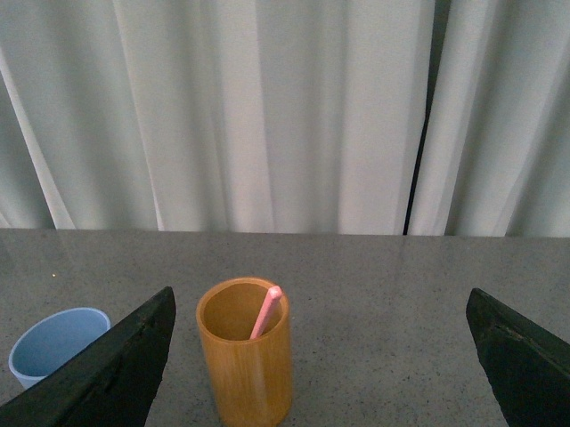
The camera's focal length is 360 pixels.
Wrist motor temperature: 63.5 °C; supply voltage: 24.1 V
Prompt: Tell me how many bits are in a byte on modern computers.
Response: A byte has eight bits.

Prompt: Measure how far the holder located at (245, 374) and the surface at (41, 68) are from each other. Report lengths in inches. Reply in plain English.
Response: My estimate is 20.7 inches.

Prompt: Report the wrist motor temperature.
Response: The wrist motor temperature is 63.5 °C.

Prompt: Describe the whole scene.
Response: Two cups stand on a dark, speckled surface, one blue and one orange-brown with a pink stick leaning inside it. A pale curtain hangs behind them. Dark gripper fingers reach in from the left and right sides.

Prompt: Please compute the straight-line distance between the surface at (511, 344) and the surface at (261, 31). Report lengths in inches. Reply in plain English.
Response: My estimate is 19.2 inches.

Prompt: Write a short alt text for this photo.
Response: A brown cup with a pink stick in it and a blue cup sit on a dark surface in front of a pale curtain.

